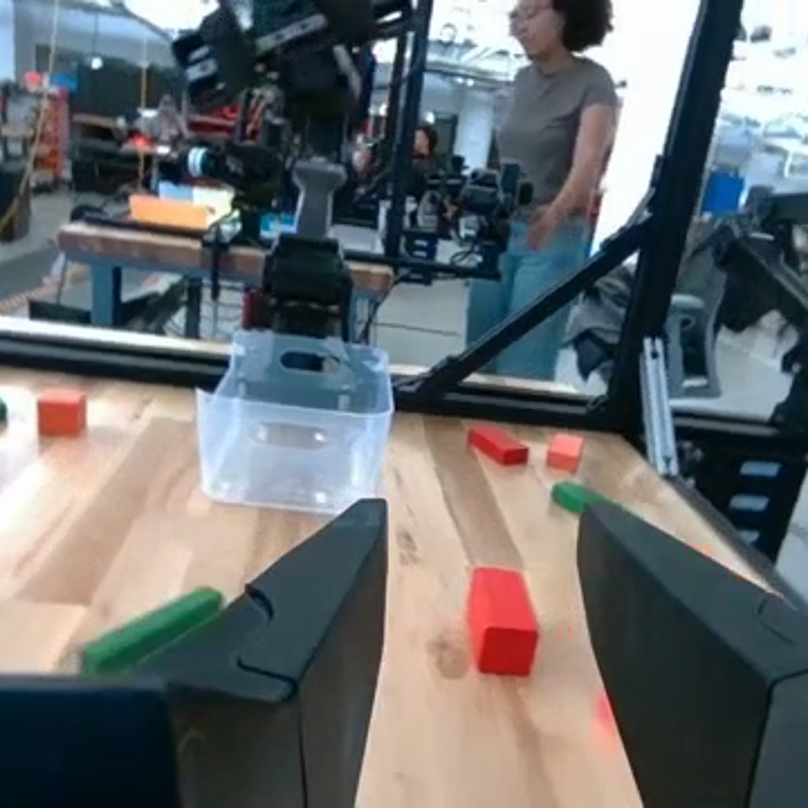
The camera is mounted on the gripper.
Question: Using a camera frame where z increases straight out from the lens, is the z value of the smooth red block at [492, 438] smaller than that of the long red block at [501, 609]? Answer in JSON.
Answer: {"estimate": "no"}

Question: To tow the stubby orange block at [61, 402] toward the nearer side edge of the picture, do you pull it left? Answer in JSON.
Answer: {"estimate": "yes"}

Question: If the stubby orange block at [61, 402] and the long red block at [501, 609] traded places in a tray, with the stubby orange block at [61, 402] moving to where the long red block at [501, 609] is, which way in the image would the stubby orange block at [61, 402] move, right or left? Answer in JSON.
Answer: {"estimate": "right"}

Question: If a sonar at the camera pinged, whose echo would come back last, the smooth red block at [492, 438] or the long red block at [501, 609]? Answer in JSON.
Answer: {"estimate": "the smooth red block"}

